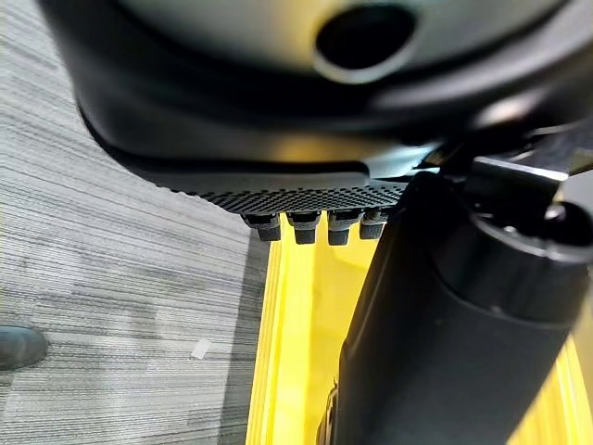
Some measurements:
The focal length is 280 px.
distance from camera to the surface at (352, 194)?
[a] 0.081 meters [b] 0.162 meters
[a] 0.081 meters
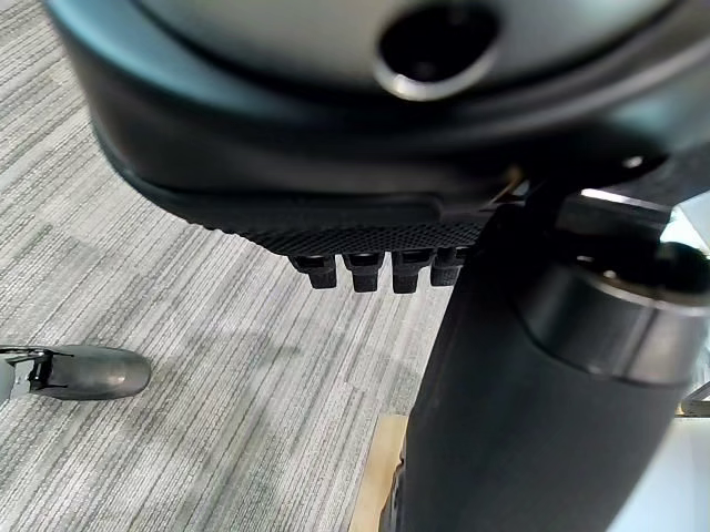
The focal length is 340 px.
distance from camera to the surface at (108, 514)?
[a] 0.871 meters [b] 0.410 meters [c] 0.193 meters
[b] 0.410 meters
